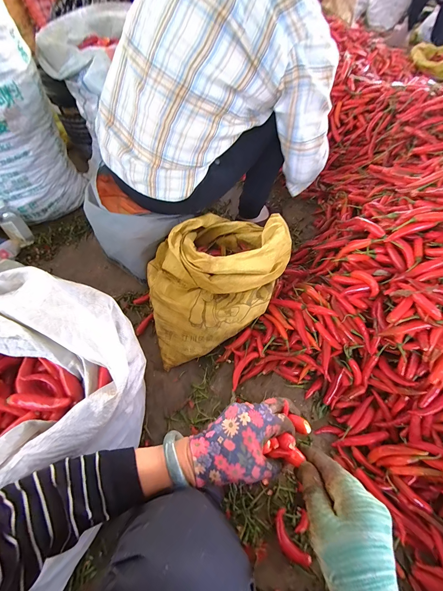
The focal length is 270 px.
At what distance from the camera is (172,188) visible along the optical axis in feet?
2.149

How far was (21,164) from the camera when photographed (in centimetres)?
89.1

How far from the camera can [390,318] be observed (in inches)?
21.48

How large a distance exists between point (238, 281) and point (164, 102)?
1.298ft

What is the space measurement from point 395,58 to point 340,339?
173.6cm

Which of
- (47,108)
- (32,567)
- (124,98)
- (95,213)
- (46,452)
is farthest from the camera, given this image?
(47,108)

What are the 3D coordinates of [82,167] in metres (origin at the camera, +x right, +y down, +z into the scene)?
(-0.688, -0.636, 1.348)

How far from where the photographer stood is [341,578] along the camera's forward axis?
214mm

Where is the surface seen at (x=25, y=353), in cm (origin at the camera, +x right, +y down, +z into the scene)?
(-28.8, 8.5, 40.0)

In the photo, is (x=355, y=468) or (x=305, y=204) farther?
(x=305, y=204)

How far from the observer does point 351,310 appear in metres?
0.636

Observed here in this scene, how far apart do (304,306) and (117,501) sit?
1.677ft

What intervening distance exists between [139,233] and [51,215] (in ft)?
1.904

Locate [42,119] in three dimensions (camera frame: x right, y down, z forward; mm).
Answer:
(-576, -565, 876)

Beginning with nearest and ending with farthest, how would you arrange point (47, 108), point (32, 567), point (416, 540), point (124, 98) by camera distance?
point (32, 567) < point (416, 540) < point (124, 98) < point (47, 108)

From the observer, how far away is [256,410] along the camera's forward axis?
31.4 centimetres

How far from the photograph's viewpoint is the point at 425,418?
0.545m

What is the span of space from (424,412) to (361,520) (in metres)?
0.428

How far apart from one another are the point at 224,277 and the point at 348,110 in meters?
0.905

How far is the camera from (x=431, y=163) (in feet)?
2.400

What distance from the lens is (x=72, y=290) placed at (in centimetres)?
50.0

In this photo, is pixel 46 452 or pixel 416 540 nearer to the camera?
pixel 46 452
